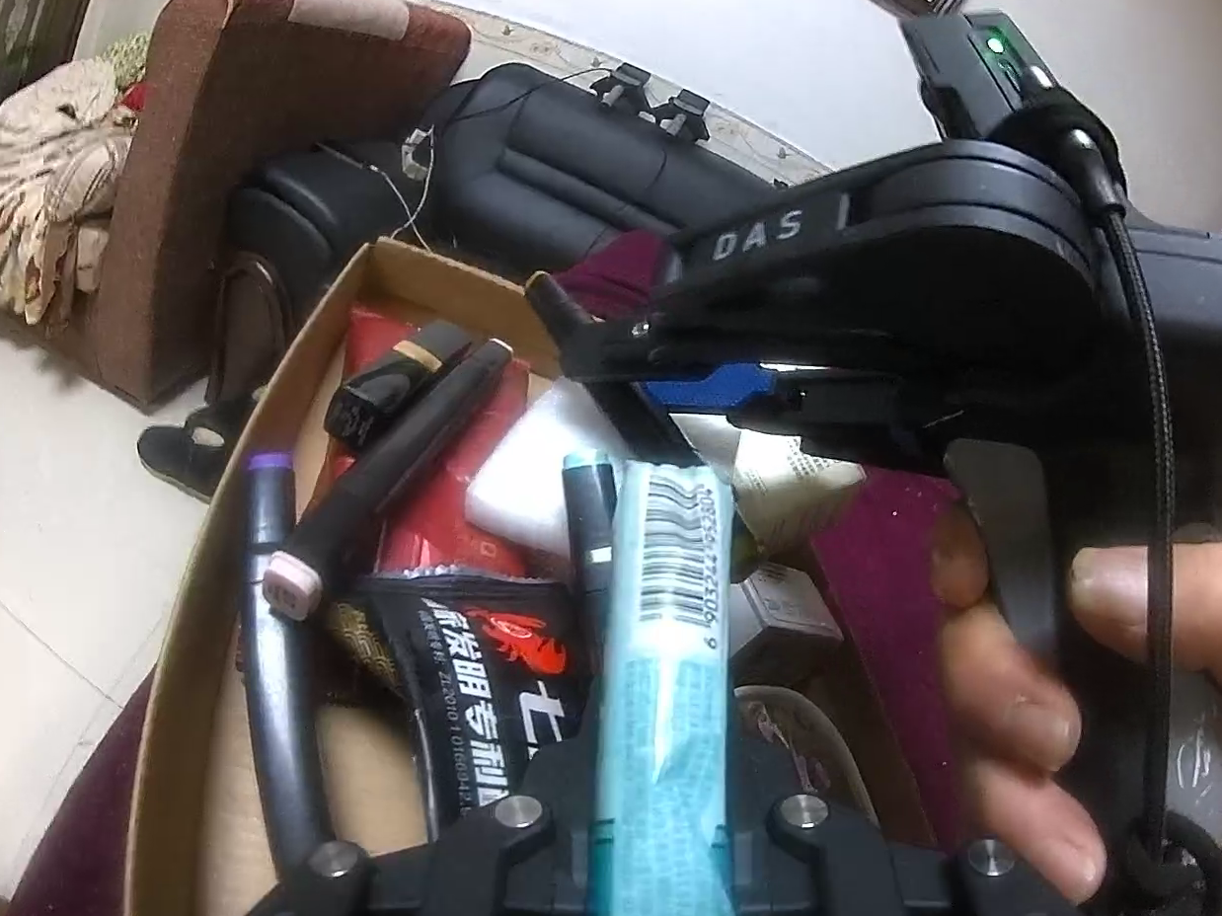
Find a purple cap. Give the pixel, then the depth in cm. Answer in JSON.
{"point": [269, 461], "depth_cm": 12.6}
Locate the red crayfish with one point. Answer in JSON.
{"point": [491, 659]}
